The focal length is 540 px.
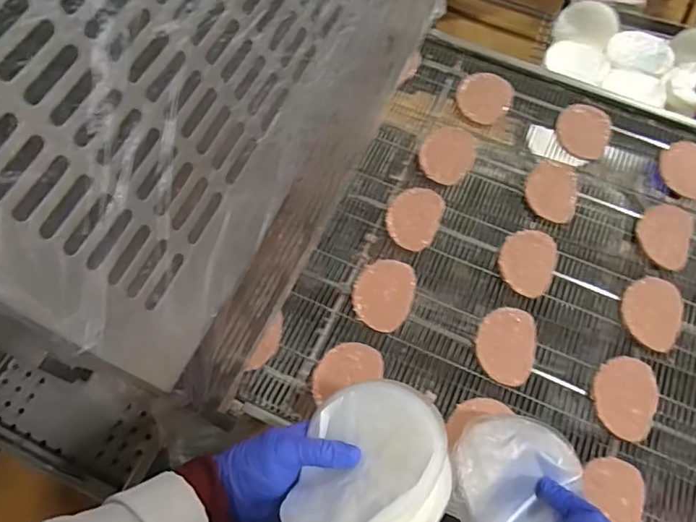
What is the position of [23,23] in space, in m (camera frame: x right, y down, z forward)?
(-0.191, -0.140, 0.315)

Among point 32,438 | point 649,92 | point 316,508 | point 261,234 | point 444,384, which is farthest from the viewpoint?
point 649,92

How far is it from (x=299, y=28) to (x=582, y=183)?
45.9 cm

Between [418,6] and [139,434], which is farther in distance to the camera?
[139,434]

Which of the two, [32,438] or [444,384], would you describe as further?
[32,438]

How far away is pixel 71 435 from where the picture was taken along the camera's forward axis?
2.874ft

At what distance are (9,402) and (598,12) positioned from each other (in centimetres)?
144.6

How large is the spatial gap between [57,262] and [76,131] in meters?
0.084

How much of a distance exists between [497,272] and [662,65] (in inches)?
33.04

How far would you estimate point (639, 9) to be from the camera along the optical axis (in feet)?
4.460

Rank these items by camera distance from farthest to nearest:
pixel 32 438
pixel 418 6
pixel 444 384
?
pixel 32 438
pixel 418 6
pixel 444 384

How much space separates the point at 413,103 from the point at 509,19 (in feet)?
5.334

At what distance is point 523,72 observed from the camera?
32.78 inches

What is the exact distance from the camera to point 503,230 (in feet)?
2.396

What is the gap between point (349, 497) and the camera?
1.209 feet

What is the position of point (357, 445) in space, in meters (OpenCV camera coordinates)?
(0.007, 0.139, 0.406)

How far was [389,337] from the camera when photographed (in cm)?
63.8

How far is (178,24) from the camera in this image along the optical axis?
1.289ft

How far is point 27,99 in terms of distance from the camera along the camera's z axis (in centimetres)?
31.9

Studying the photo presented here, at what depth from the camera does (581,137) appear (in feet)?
2.514

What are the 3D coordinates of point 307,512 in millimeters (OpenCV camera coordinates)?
(-28, 173, 369)

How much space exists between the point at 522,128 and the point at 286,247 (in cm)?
42.7

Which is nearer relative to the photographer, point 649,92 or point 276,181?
point 276,181
